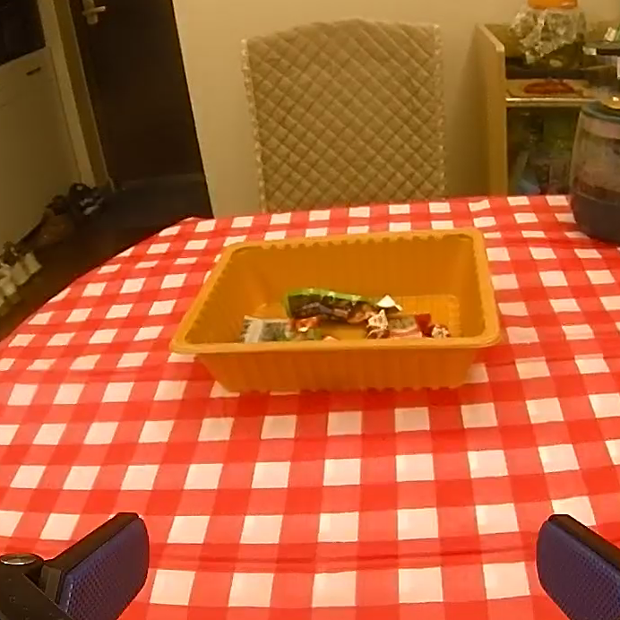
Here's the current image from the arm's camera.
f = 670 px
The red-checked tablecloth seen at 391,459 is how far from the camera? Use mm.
526 millimetres
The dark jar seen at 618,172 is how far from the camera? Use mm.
728 millimetres
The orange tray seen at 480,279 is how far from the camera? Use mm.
609 millimetres
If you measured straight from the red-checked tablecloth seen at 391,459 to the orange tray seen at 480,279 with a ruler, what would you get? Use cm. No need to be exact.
20 centimetres
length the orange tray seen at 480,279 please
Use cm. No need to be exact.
28 centimetres
